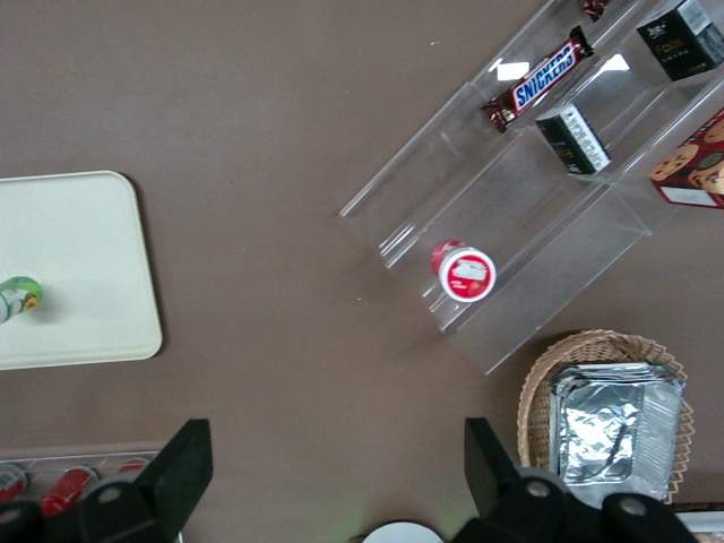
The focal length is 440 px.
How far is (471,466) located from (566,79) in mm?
557

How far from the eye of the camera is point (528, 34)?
548 millimetres

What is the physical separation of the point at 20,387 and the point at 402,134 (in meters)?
0.67

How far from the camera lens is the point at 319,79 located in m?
0.56

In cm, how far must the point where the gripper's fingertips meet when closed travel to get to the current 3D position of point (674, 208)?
45.7

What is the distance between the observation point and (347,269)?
61.3 cm

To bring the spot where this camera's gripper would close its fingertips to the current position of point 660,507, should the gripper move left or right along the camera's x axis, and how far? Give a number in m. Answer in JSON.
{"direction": "right", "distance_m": 0.070}

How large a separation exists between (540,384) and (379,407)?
0.23m

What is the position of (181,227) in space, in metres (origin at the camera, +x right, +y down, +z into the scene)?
(-0.255, -0.061, 0.597)

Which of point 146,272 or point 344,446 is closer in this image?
point 146,272

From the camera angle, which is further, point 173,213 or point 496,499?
point 173,213

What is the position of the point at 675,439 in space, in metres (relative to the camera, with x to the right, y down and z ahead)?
(0.417, 0.227, 0.583)

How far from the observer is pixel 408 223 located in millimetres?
600

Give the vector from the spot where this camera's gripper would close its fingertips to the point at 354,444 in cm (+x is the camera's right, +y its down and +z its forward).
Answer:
(-1.0, 21.2, 51.6)

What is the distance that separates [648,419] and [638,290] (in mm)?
180

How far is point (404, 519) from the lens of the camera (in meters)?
0.70

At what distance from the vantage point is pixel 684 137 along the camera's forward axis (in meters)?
0.43

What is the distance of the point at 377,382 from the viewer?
65.0cm

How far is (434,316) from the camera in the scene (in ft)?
2.06

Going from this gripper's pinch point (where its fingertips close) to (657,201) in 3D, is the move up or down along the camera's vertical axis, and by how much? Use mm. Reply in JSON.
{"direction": "up", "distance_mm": 126}

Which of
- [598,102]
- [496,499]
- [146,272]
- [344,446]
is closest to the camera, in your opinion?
[496,499]

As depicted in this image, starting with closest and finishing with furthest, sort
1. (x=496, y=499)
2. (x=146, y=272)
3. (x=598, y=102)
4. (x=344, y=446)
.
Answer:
(x=496, y=499), (x=598, y=102), (x=146, y=272), (x=344, y=446)

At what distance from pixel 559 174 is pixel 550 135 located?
133 millimetres

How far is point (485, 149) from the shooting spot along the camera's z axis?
1.899 ft

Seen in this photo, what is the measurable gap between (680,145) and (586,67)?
0.570 ft

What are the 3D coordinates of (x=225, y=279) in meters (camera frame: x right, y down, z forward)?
(-0.199, 0.011, 0.613)
